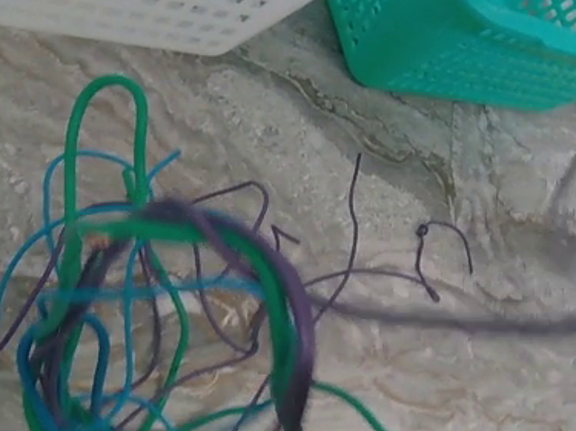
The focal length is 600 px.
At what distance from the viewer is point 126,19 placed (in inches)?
10.18

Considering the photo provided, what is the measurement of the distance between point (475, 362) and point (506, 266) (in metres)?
0.08

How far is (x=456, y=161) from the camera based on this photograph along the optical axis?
387 mm

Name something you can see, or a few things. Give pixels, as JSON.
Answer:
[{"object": "dark cable", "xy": [538, 321]}, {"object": "green cable", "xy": [108, 83]}, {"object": "cables", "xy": [146, 341]}]

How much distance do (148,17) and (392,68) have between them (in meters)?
0.14

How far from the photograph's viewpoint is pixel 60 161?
0.822 feet

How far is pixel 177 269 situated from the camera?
0.840 ft

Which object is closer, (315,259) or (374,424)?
(374,424)

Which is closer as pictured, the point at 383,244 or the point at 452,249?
the point at 383,244

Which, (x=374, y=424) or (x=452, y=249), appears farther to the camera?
(x=452, y=249)

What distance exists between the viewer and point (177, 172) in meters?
0.28

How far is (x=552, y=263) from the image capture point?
1.302ft

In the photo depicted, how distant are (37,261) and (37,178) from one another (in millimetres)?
35

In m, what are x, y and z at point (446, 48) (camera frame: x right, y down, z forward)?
(0.080, -0.084, 0.309)

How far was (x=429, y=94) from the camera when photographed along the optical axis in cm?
39.0

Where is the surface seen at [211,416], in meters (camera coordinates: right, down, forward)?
(-0.031, 0.080, 0.236)

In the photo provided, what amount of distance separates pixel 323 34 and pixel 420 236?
0.14 m

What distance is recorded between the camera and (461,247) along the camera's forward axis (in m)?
0.36
